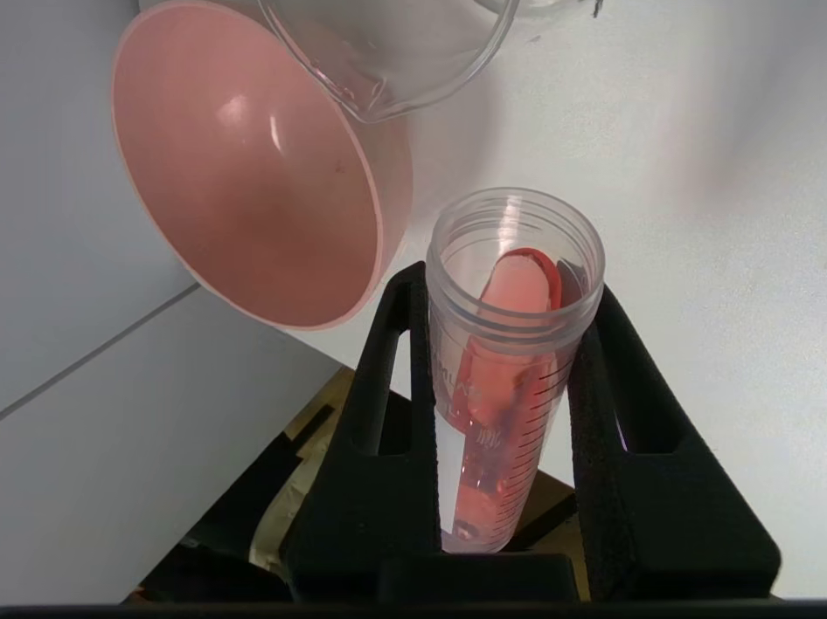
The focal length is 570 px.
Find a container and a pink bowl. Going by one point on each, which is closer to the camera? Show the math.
Container: pixel (502, 349), depth ~ 10.1 cm
Pink bowl: pixel (273, 183), depth ~ 31.3 cm
Compare the depths: 10.1 < 31.3
Answer: container
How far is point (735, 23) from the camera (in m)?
0.20
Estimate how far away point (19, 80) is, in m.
0.28
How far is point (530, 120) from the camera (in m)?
0.25
